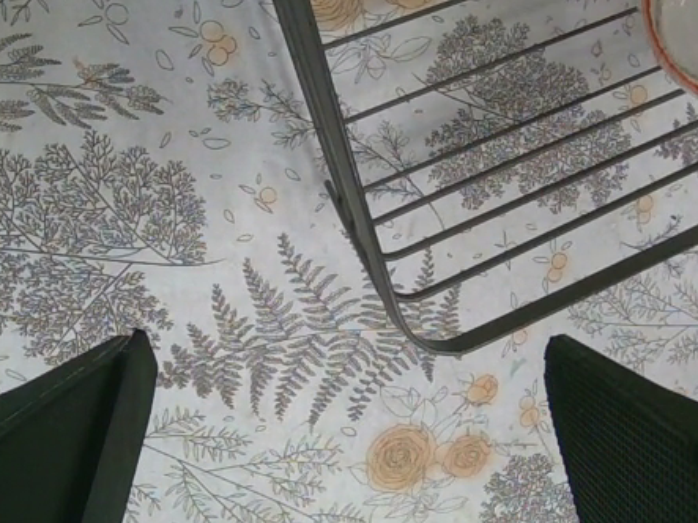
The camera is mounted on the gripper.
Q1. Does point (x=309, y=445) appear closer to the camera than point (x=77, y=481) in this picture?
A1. No.

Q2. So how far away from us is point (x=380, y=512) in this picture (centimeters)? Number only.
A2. 36.7

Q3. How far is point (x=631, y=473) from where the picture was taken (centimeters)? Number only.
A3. 10.2

